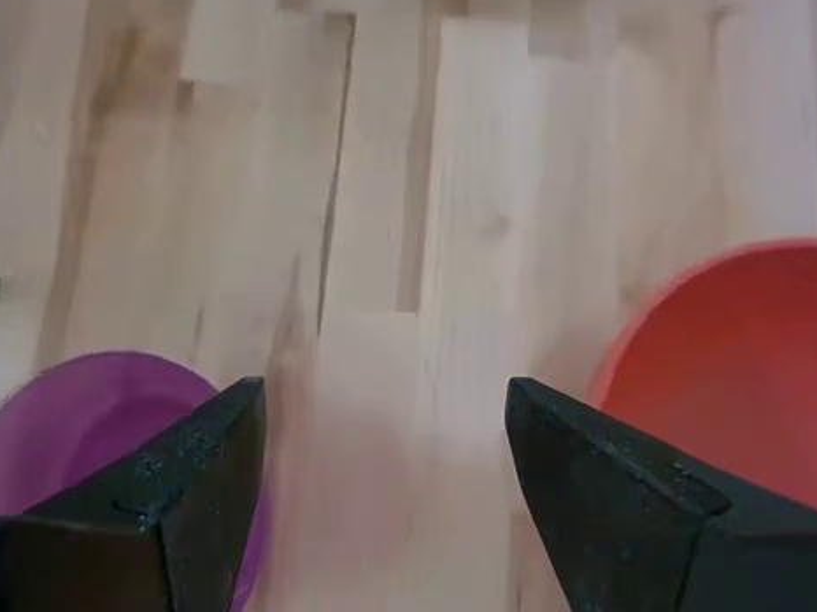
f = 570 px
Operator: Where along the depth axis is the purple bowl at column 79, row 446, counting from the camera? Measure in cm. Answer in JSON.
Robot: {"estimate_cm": 25.0}
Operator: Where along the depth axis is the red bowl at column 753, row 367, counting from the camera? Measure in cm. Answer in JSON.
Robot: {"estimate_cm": 23.1}
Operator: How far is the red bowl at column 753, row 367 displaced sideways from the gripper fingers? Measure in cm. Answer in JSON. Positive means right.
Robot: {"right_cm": 16.0}
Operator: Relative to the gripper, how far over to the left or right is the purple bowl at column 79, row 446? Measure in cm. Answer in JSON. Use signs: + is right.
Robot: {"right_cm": -12.4}
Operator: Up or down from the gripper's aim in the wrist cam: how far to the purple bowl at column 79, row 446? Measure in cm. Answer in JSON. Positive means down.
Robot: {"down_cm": 9.0}
